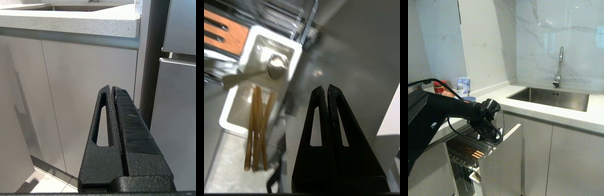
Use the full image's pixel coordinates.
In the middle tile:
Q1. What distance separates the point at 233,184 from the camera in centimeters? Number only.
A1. 92.5

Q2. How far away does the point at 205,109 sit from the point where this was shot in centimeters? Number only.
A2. 50.4

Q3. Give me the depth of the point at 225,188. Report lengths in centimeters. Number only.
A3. 91.8

